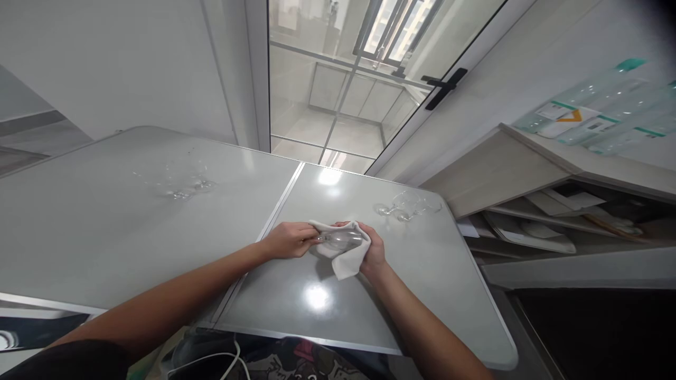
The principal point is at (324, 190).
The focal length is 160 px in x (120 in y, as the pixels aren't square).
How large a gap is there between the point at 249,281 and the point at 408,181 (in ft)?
2.65

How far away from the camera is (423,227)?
52.3 cm

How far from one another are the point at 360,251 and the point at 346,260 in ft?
0.11

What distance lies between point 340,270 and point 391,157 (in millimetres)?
871

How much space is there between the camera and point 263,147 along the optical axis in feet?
3.38

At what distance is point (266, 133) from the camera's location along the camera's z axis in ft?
3.14

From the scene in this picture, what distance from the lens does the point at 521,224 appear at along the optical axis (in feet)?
2.74

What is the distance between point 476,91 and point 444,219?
2.001 ft

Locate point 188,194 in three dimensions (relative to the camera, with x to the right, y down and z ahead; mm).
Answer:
(-368, 14, 444)

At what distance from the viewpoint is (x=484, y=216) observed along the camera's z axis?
2.656 feet

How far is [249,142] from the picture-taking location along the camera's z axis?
961mm

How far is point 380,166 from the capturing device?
102.7cm

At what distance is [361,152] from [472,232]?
1.57 metres

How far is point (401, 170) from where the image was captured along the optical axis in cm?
86.2

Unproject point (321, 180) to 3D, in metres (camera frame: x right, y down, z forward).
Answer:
(-0.064, -0.277, 3.454)

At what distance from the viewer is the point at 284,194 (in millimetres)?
515

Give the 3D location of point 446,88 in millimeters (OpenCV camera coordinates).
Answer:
(472, -525, 634)
